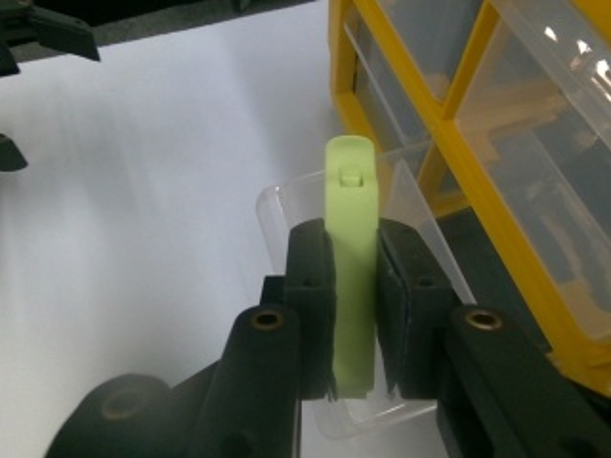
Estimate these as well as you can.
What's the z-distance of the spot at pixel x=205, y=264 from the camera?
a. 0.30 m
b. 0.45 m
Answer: a. 0.30 m
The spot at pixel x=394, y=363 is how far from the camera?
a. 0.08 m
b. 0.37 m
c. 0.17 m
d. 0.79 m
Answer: a. 0.08 m
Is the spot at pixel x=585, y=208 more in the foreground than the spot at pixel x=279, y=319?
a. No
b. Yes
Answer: a. No
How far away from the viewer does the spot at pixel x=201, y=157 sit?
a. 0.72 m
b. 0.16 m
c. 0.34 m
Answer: c. 0.34 m
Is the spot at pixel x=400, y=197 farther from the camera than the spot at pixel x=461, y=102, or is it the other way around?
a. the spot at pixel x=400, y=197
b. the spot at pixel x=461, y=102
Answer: a. the spot at pixel x=400, y=197
